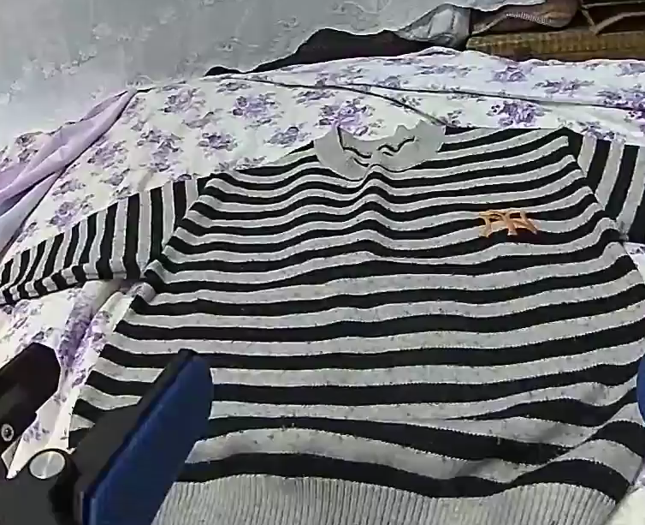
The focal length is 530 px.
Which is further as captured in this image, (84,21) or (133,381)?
(84,21)

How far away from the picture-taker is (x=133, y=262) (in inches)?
18.98

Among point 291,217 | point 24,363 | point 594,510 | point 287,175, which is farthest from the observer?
point 287,175

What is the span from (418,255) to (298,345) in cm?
12.0

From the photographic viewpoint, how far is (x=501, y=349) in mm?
319

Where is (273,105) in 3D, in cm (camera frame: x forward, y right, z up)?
(74.3, -7.6, 22.3)

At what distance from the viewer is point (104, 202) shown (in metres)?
0.643

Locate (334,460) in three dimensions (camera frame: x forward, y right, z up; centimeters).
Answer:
(27.0, 0.3, -10.6)

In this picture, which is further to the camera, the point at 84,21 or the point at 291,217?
the point at 84,21

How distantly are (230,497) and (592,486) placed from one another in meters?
0.192

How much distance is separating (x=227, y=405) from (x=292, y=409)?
46 millimetres

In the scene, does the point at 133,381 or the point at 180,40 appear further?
the point at 180,40

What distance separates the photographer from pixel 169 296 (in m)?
0.455

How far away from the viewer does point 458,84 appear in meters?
0.606

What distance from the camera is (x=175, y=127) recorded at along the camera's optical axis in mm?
757

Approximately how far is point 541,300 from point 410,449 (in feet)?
0.488

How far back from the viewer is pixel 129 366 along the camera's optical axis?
399 mm

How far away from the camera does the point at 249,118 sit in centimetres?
72.6

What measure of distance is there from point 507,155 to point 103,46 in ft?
2.859

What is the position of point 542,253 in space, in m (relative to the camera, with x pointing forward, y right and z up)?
(0.371, 0.164, 0.005)

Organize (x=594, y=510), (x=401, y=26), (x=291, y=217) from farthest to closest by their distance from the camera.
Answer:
(x=401, y=26) > (x=291, y=217) > (x=594, y=510)

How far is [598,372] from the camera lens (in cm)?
27.9

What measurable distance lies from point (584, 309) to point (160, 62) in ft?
3.023
